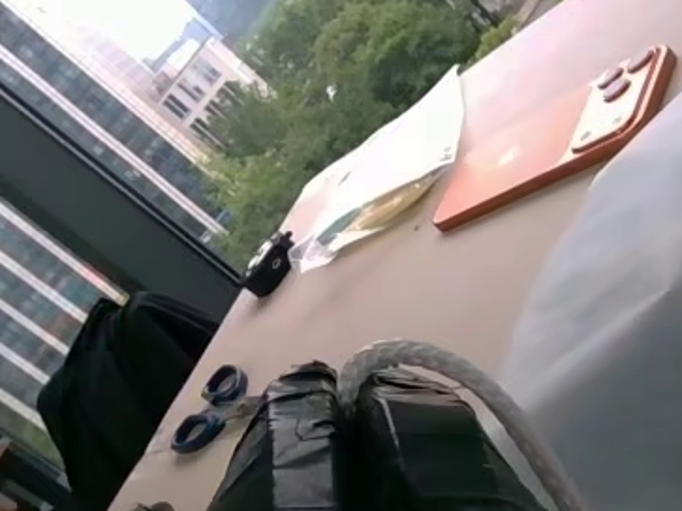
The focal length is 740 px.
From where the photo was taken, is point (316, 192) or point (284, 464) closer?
point (284, 464)

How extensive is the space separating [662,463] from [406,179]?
491 mm

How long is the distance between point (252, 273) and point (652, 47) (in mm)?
479

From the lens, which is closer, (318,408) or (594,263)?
(318,408)

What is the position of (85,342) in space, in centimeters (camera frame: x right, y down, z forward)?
(-35.6, 12.2, 100.2)

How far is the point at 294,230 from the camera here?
0.872 metres

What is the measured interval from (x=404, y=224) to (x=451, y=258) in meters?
0.135

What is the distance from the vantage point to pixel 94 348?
3.158 feet

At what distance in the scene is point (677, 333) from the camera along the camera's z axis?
0.679ft

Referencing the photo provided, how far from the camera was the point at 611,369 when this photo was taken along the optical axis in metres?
0.218

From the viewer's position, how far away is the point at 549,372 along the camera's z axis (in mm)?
237

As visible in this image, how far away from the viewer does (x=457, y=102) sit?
72.1 centimetres

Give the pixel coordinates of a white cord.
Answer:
(500, 414)

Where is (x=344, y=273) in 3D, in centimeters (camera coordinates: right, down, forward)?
(0.2, 1.8, 69.5)

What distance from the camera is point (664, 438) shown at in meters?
0.191

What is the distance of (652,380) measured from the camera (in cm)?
20.4

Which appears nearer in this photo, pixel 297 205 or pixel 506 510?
pixel 506 510
